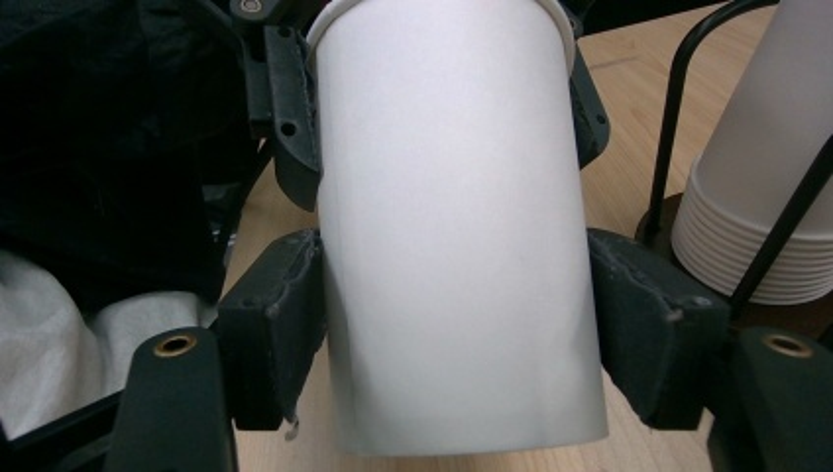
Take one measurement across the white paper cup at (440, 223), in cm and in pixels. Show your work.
True size ≈ 5.4 cm
Edge pixels: (323, 234), (581, 211)
Size in pixels = √((581 - 323)² + (234 - 211)²) = 259 px
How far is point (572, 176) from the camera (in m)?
0.089
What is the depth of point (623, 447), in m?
0.188
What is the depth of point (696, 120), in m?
0.337
